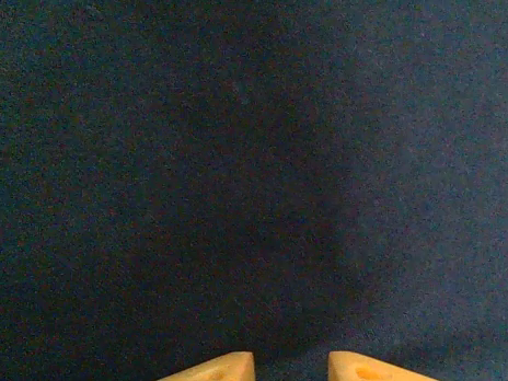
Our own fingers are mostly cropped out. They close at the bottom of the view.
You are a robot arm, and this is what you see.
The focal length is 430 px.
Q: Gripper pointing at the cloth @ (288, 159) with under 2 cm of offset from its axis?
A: No.
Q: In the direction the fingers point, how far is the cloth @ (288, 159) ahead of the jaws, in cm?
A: Approximately 3 cm.
